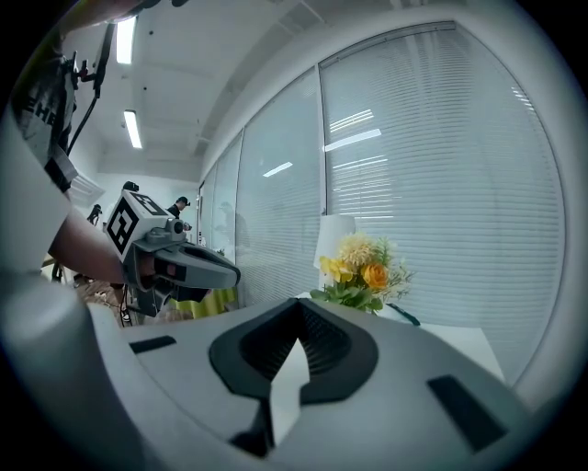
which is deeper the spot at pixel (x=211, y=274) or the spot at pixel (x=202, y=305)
the spot at pixel (x=202, y=305)
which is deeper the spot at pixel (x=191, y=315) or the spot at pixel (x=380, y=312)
the spot at pixel (x=191, y=315)
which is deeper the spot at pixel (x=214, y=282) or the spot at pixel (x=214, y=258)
the spot at pixel (x=214, y=258)
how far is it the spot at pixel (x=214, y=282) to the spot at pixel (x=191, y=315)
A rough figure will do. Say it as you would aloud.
one hundred twenty-six centimetres
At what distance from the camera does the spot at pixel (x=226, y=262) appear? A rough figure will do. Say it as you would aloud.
seventeen centimetres
